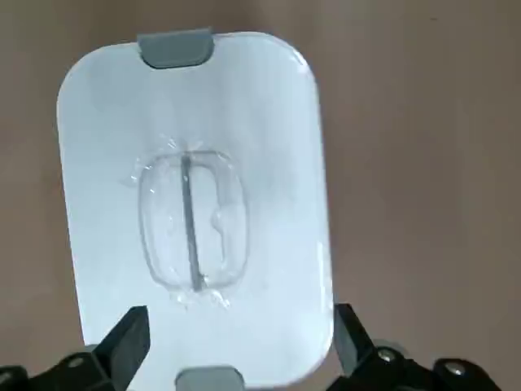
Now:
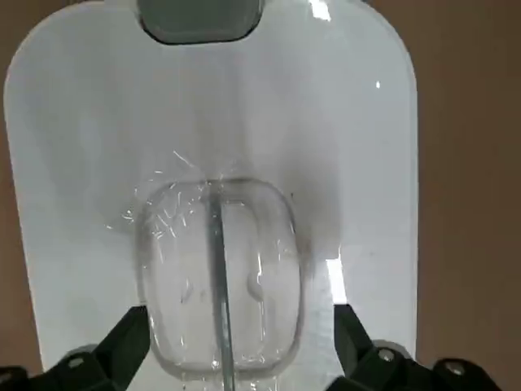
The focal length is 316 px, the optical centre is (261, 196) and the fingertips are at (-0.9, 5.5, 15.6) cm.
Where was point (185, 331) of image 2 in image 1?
[170, 255]
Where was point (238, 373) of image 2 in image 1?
[206, 286]
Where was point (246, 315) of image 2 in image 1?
[211, 242]
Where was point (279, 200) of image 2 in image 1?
[230, 165]
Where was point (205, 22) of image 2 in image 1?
[180, 55]
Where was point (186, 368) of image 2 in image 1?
[171, 283]
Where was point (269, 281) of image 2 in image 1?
[226, 220]
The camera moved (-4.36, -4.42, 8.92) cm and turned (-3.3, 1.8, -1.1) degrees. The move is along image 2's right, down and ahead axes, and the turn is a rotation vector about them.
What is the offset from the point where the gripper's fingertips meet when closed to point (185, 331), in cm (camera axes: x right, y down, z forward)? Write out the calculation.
In image 1: (170, 255)
Lens distortion: small
Corrected for the turn = (170, 255) rotated by (3.3, -1.8, 1.1) degrees = (159, 235)
Disparity in y = 235 - 331 = -96 px
Pixels from centre = 235 - 196 = 39 px
Depth = (focal length * move down - pixels from centre * move ahead) / disparity = (316 * (-4.42) - 39 * 8.92) / (-96) = (-1396.72 - 347.88) / (-96) = -1744.6 / (-96) = 18.2 cm
Right of the camera = (x - centre x) * depth / focal length = (185 - 261) * 18.2 / 316 = -4.4 cm
Down from the camera = (y - centre y) * depth / focal length = (331 - 196) * 18.2 / 316 = 7.8 cm
Offset = (right, down, depth) - fingertips = (-4.4, 7.8, 18.2) - (-0.9, 5.5, 15.6) = (-3.5, 2.3, 2.6) cm
Would the fingertips close on that exact spot? no
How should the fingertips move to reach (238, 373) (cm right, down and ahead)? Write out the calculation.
In image 1: (206, 286)
Lens distortion: small
Corrected for the turn = (206, 286) rotated by (3.3, -1.8, 1.1) degrees = (195, 266)
Disparity in y = 266 - 373 = -107 px
Pixels from centre = 266 - 196 = 70 px
Depth = (focal length * move down - pixels from centre * move ahead) / disparity = (316 * (-4.42) - 70 * 8.92) / (-107) = (-1396.72 - 624.4) / (-107) = -2021.12 / (-107) = 18.9 cm
Right of the camera = (x - centre x) * depth / focal length = (238 - 261) * 18.9 / 316 = -1.4 cm
Down from the camera = (y - centre y) * depth / focal length = (373 - 196) * 18.9 / 316 = 10.6 cm
Offset = (right, down, depth) - fingertips = (-1.4, 10.6, 18.9) - (-0.9, 5.5, 15.6) = (-0.5, 5.1, 3.3) cm
Would the fingertips close on that exact spot? no
